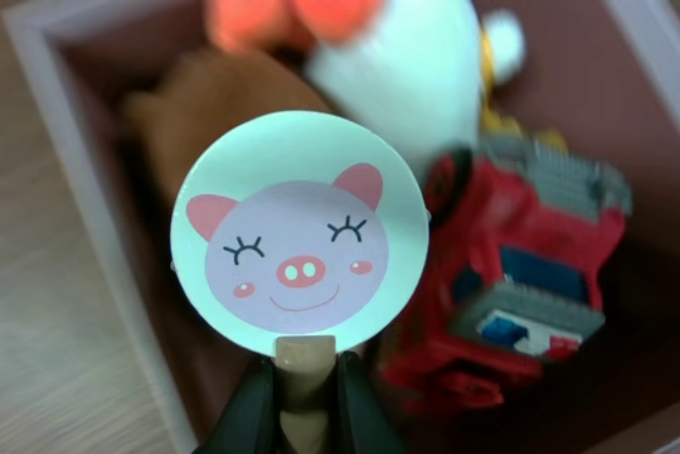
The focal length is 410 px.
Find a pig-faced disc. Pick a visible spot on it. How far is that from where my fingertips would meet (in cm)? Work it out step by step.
Where the fingertips would meet: at (304, 372), depth ≈ 9.5 cm
Pig-faced disc: at (299, 246), depth ≈ 8.3 cm
Ahead = object depth − fingertip depth = 8.3 − 9.5 = -1.2 cm
Right of the fingertips ≈ -0.1 cm
Down from the fingertips ≈ -3.0 cm
Straight-line distance = √(ahead² + right² + down²) = √((-1.2)² + (-0.1)² + (-3.0)²) = 3.2 cm
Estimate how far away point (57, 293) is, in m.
0.202
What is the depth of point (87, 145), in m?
0.128
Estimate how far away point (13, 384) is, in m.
0.195
